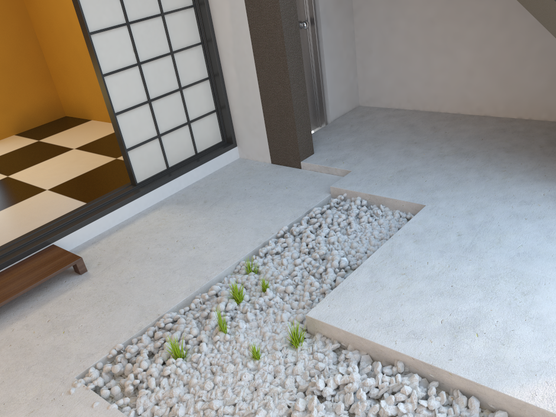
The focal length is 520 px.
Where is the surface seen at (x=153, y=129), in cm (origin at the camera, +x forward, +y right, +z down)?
(391, -92, -58)

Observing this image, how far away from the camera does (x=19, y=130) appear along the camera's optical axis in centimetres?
583

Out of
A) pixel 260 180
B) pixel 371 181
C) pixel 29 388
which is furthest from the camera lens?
pixel 260 180

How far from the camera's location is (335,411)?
196cm

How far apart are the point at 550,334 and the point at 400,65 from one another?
3.13m

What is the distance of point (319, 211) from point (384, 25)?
6.86ft

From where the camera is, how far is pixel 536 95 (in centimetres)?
403

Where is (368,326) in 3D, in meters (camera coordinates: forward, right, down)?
(2.24, 0.40, 0.52)

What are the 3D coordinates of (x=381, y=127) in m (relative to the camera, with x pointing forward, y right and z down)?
(4.46, 0.87, -0.67)

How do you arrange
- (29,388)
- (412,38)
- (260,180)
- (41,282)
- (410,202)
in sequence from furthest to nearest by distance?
1. (412,38)
2. (260,180)
3. (410,202)
4. (41,282)
5. (29,388)

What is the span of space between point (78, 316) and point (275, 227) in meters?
1.27

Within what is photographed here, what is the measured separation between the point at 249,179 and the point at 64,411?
2309mm

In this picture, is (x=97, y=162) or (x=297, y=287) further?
(x=97, y=162)

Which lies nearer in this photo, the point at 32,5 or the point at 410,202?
the point at 410,202

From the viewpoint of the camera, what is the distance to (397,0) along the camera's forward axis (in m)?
4.43

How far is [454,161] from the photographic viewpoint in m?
3.64

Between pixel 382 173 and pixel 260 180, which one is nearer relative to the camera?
pixel 382 173

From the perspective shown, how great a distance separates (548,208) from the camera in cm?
291

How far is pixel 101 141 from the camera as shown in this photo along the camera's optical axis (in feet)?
16.7

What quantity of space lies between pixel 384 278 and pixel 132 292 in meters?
1.39

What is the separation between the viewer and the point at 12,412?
2172mm

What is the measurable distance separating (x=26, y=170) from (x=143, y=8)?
190cm

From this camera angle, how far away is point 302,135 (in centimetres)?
401
